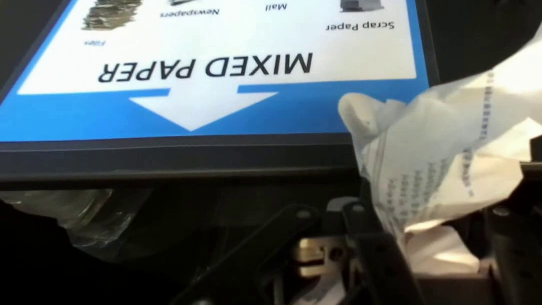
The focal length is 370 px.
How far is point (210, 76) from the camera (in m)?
0.23
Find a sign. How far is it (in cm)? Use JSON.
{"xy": [198, 47], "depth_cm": 24.9}
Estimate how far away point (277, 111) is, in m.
0.21
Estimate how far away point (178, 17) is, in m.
0.27
